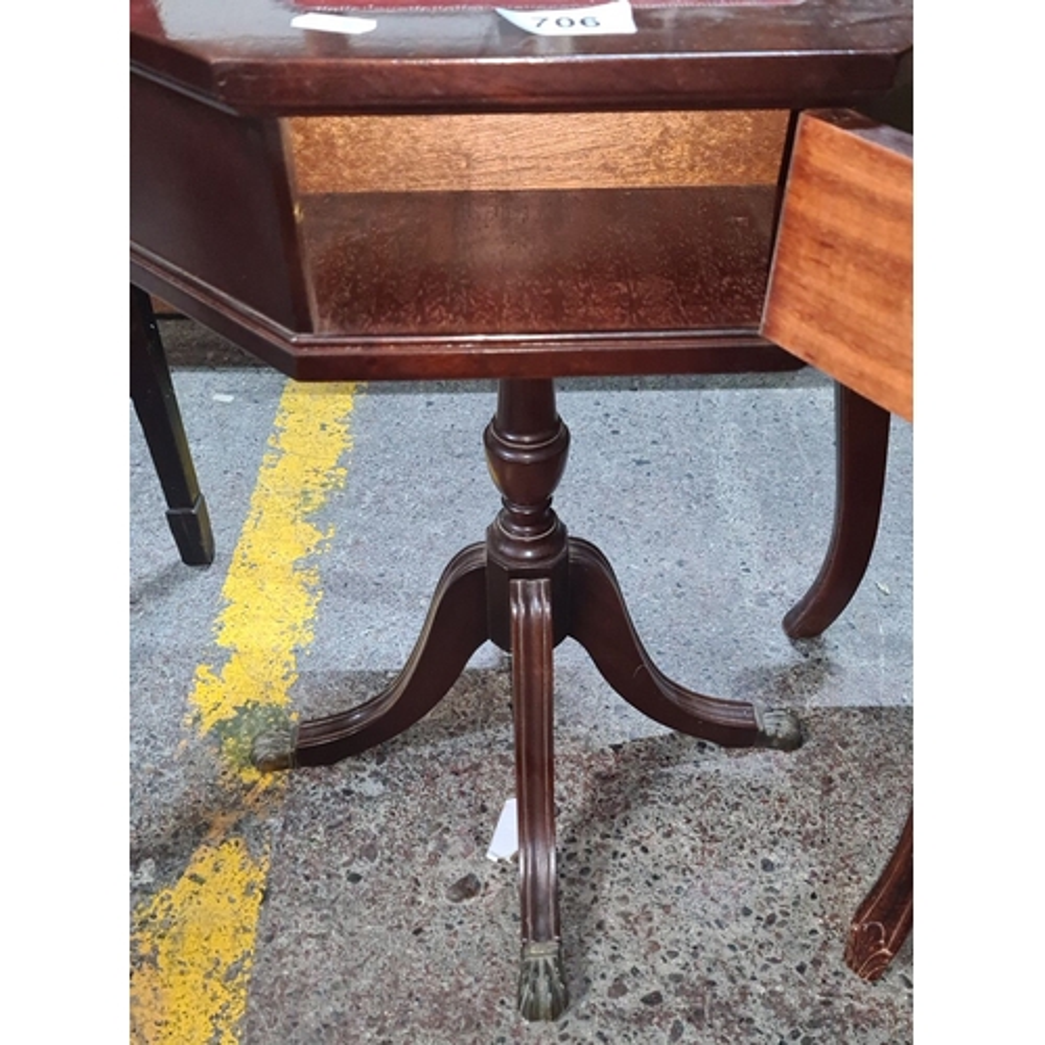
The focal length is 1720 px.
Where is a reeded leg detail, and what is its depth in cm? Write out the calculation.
Position in the image: (536, 801)
Edge pixels: (527, 579), (544, 1018)
Apparent span = sqrt((544 - 527)^2 + (1018 - 579)^2) = 439 px
Real span: about 31.2 cm
Depth = focal length * real span / apparent span = 1720 * 31.2 / 439 = 122.2 cm
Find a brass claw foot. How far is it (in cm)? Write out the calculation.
Position in the image: (542, 981)
Edge pixels: (542, 1018), (544, 941)
Apparent span = sqrt((544 - 542)^2 + (1018 - 941)^2) = 77 px
Real span: about 5.3 cm
Depth = focal length * real span / apparent span = 1720 * 5.3 / 77 = 118.4 cm
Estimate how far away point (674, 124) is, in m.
1.044
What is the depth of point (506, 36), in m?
0.856
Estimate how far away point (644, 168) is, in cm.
106.8
